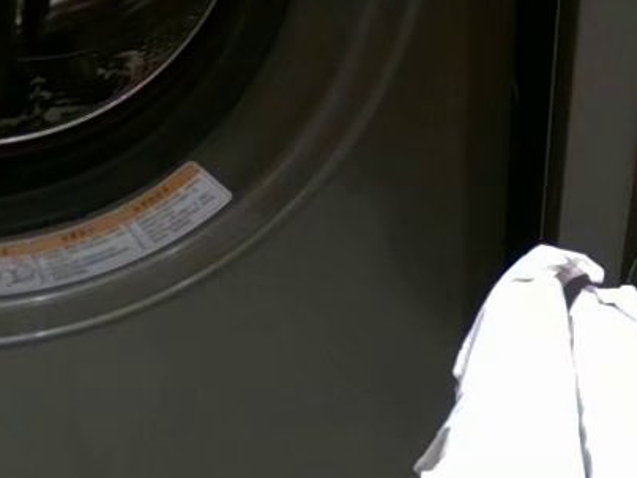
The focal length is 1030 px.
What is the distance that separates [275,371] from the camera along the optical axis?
0.772 meters

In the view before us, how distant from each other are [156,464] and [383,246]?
25.1cm

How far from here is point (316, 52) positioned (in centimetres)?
64.9

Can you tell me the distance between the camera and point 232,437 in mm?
804

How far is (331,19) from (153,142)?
0.138 m

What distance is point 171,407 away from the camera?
2.527ft

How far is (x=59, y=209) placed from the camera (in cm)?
69.5

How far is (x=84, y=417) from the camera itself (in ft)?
2.481

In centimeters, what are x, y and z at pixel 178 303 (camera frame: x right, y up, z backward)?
(-9.2, -4.5, -71.2)

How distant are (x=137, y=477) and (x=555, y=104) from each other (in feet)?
1.385

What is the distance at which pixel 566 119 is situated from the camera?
697mm

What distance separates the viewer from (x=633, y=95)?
663 mm

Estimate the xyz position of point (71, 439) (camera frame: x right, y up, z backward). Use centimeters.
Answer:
(-17.7, -14.6, -76.7)

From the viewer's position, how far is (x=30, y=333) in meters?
0.705

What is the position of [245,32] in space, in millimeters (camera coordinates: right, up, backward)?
(-41, 121, -643)
